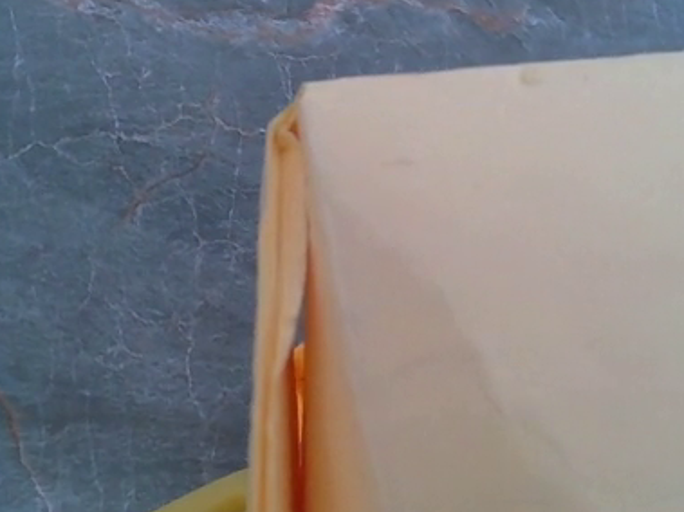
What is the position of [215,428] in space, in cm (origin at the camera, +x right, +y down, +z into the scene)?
(-3.2, 4.4, 18.0)

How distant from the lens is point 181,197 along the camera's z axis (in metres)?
0.184

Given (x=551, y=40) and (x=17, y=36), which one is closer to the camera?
(x=17, y=36)

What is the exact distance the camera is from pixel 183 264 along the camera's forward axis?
0.597 ft

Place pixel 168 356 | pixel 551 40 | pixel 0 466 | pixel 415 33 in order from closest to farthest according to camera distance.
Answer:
pixel 0 466, pixel 168 356, pixel 415 33, pixel 551 40

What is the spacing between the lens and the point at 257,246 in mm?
192

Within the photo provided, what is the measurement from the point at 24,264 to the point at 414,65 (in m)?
0.130

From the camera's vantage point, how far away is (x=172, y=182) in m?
0.184

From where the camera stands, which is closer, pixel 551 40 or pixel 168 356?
pixel 168 356

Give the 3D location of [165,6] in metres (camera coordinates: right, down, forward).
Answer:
(-0.048, -0.068, 0.190)

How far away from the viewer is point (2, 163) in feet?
0.543

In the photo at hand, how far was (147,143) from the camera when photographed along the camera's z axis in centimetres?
18.2

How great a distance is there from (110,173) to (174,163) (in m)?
0.017

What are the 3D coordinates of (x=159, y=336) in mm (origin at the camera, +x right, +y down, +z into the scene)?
(-46, 20, 177)

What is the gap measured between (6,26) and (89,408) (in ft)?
0.317

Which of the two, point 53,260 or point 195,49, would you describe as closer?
point 53,260

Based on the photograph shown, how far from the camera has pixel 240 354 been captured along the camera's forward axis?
7.32 inches

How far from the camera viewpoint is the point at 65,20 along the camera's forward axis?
17.7cm

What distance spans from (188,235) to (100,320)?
3.1 centimetres

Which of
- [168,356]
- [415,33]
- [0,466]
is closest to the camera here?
[0,466]

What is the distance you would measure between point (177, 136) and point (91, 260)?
0.132ft

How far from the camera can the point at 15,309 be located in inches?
6.40

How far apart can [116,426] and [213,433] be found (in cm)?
2.5
